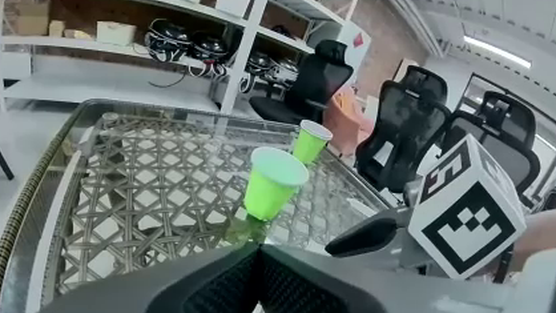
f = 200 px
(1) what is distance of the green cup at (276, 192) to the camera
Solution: Roughly 22.3 cm.
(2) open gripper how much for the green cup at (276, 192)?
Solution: Looks like 5.8 cm.
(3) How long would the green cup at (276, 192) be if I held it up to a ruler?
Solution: My estimate is 9.0 cm.
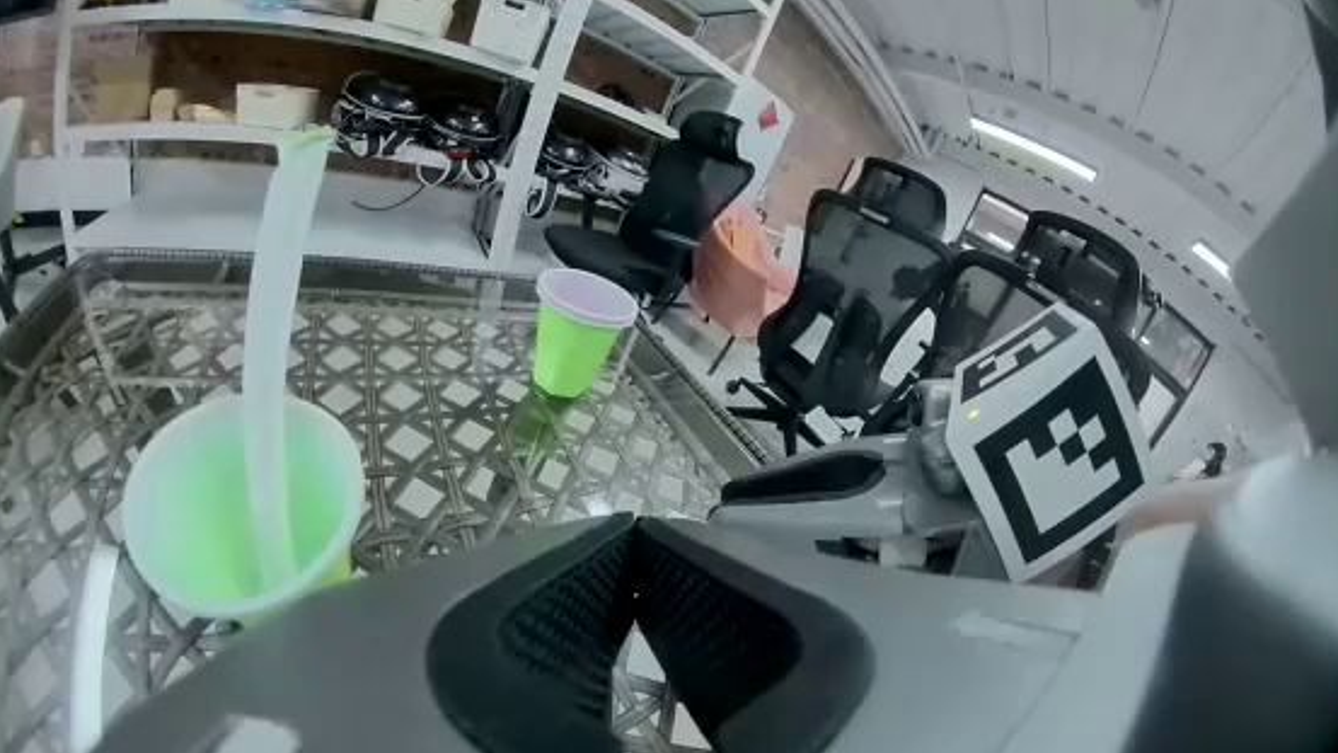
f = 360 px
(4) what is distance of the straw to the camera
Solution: Roughly 8.8 cm.
